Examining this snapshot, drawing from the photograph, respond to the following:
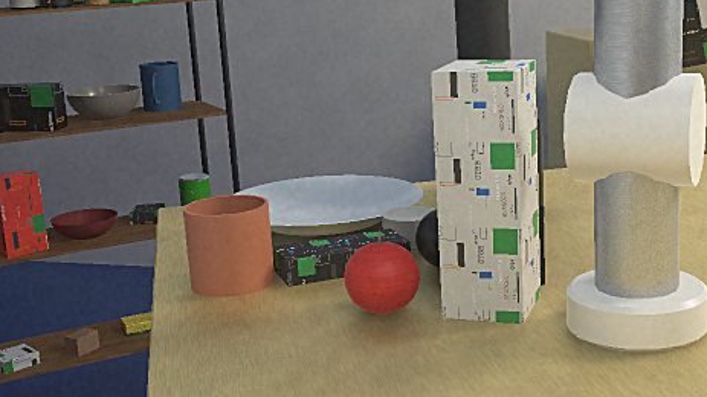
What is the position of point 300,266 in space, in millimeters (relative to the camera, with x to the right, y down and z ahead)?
(-49, 62, 993)

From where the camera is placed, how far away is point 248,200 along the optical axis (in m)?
1.030

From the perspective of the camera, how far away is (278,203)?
1273 mm

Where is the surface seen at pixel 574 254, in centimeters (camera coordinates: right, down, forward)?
(21.3, 5.4, 103.2)

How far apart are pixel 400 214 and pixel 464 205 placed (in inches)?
9.73

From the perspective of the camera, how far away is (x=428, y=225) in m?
0.996

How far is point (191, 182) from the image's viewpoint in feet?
8.507

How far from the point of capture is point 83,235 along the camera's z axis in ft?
8.257

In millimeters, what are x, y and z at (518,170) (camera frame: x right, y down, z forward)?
(128, -22, 831)

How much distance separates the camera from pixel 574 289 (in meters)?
0.830

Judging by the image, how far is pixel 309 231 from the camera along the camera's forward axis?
3.738 ft

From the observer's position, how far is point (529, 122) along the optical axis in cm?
85.9

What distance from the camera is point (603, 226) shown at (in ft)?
2.638
